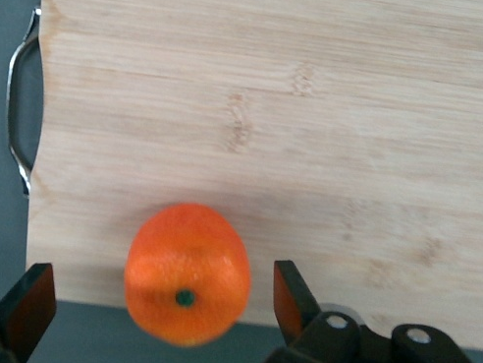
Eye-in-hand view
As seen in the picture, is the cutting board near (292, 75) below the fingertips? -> No
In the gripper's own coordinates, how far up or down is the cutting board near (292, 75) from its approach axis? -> Up by 9.6 cm
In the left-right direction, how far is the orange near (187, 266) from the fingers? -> Right by 1.0 cm
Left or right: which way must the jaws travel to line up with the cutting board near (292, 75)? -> Right
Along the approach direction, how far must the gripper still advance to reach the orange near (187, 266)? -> Around 1.6 cm
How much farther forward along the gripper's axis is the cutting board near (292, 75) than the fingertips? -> Around 6.1 cm
